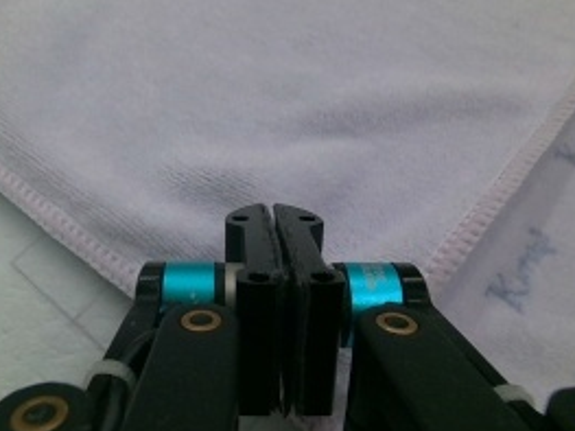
| true distance the towel at x=252, y=82 to the surface at x=259, y=397 | 104 millimeters |
| estimated depth of the towel at x=252, y=82 | 154 millimeters |
| the surface at x=385, y=418 to the surface at x=103, y=239 dist | 69 millimeters |
| estimated 3D distance, the surface at x=237, y=217 to the surface at x=337, y=311 | 31 millimeters |
